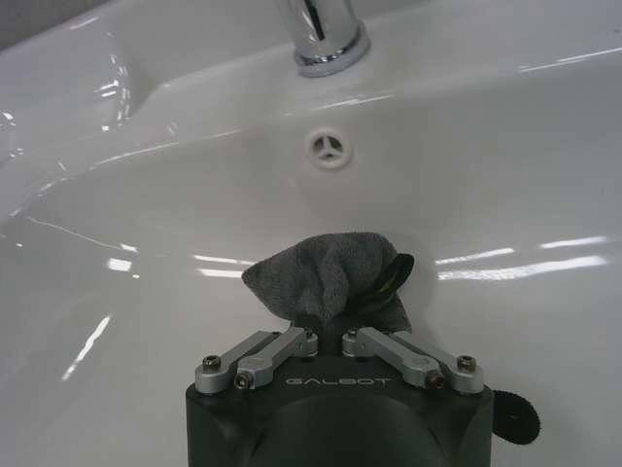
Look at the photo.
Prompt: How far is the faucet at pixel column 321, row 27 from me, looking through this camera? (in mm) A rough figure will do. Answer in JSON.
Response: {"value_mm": 220}

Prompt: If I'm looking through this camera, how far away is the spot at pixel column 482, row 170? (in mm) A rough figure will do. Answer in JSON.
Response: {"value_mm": 205}

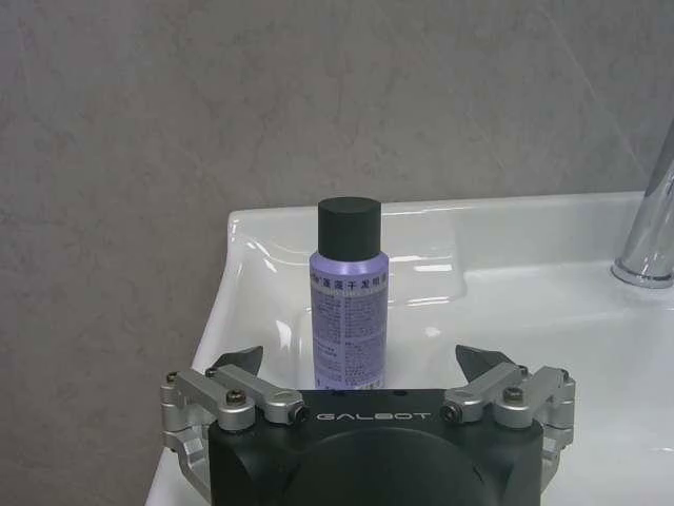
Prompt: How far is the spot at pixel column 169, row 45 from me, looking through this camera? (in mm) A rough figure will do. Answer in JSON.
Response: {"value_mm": 334}

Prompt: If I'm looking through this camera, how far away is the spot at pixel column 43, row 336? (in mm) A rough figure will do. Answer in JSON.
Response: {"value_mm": 426}

